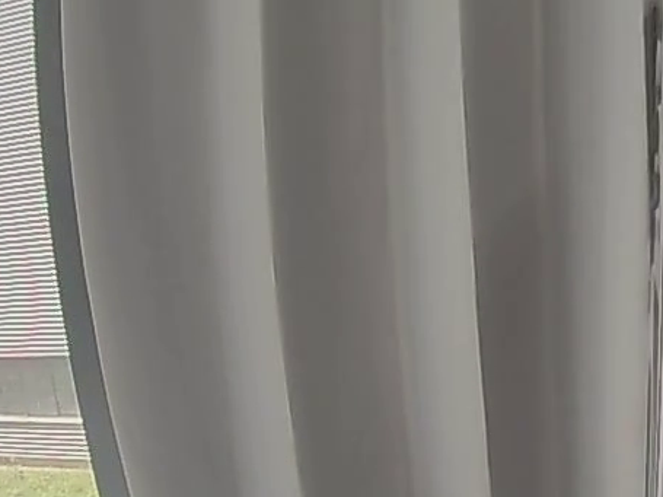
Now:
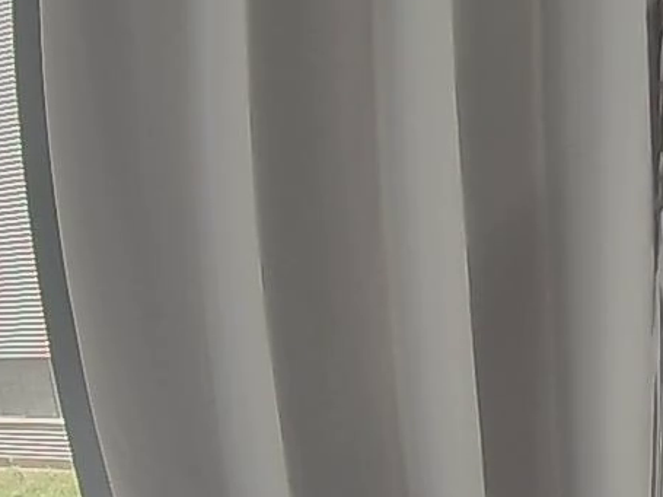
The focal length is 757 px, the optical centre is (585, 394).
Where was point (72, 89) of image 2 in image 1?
[91, 89]
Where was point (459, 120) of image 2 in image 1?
[465, 121]
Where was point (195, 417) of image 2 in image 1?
[208, 406]
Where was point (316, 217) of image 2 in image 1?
[328, 214]
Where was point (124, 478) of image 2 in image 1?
[138, 465]
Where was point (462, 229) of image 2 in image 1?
[467, 225]
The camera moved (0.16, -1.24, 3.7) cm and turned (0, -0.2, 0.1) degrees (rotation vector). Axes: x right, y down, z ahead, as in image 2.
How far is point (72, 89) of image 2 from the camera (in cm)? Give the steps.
In image 1: (91, 89)
Lens distortion: too large to triangulate
Estimated depth ≈ 69.3 cm
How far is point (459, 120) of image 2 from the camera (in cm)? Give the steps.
In image 1: (465, 121)
Lens distortion: too large to triangulate
Estimated depth ≈ 69.9 cm
